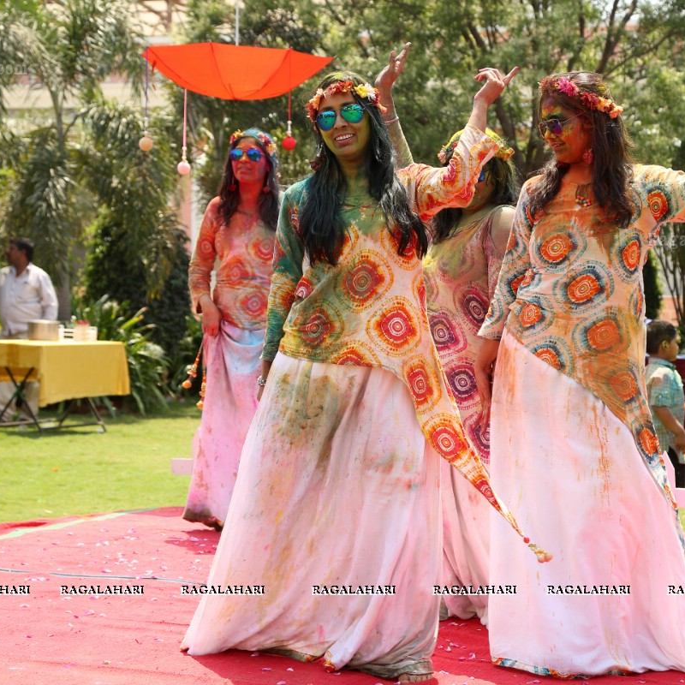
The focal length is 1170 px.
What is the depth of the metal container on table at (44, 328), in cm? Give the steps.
Opposite edges: (27, 330), (59, 331)
Real size ≈ 31.7 cm
Apparent size = √((59 - 27)² + (331 - 330)²) = 32 px
Distance from the camera = focal length · real size / apparent size = 1170 · 31.7 / 32 = 1159.0 cm
